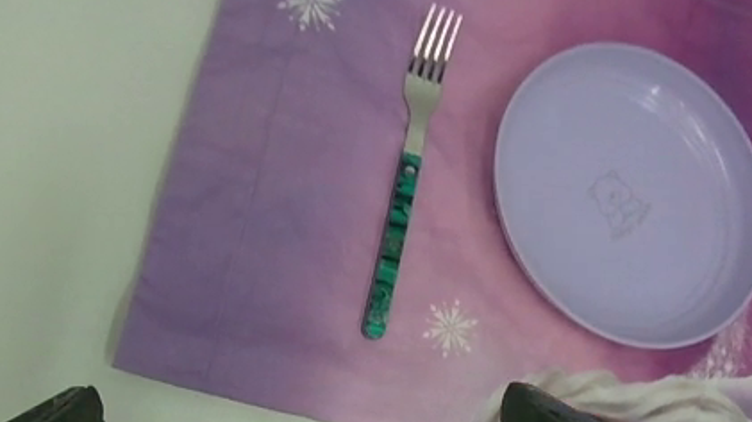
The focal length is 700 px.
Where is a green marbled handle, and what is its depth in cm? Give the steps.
Position in the image: (376, 322)
Edge pixels: (371, 339), (411, 155)
Size in the image = √((411 - 371)² + (339 - 155)²) = 188 px
Physical size ≈ 11.5 cm
Depth = focal length · physical size / size in the image = 700 · 11.5 / 188 = 42.8 cm
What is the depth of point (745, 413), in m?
0.45
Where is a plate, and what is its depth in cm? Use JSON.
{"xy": [633, 197], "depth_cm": 45.8}
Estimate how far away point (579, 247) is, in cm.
44.1
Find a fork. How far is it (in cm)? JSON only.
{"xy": [442, 22], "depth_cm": 45.1}
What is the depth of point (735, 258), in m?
0.46
